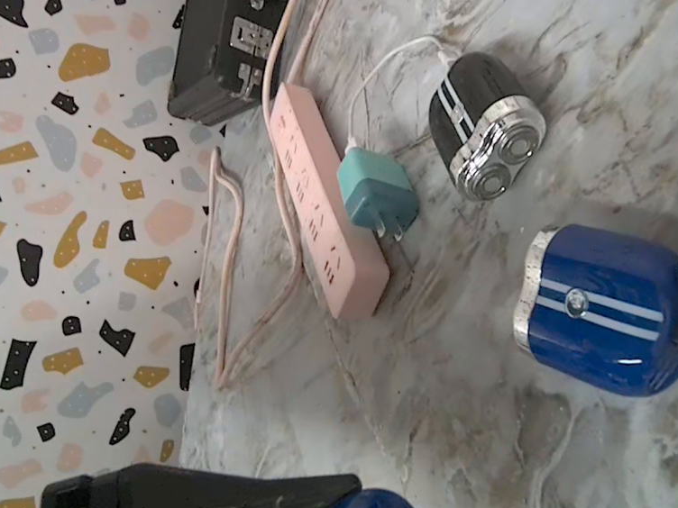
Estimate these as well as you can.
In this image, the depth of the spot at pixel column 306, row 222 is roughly 45cm.
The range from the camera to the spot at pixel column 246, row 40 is 60cm.
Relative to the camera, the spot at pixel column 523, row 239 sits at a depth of 30cm.
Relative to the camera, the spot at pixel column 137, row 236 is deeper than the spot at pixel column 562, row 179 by 52cm.
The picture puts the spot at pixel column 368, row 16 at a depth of 47cm.
